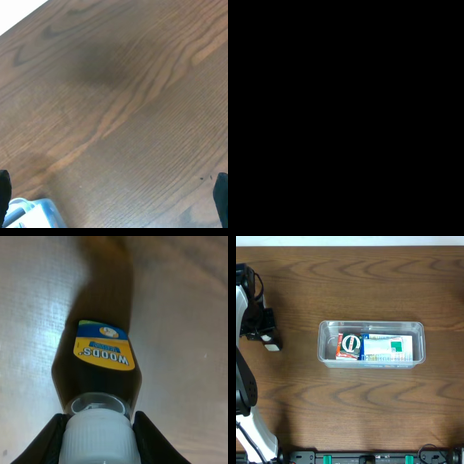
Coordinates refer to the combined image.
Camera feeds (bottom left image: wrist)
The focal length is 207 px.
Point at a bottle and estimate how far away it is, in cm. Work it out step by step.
Pixel: (102, 359)
Edge pixels: (57, 391), (137, 391)
Size in the image = 137 − 57 = 80 px
Actual size ≈ 4.0 cm
Distance = focal length × actual size / size in the image = 207 × 4.0 / 80 = 10.3 cm
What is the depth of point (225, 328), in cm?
17.0
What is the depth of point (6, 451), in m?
0.251
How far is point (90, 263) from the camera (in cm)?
14.3
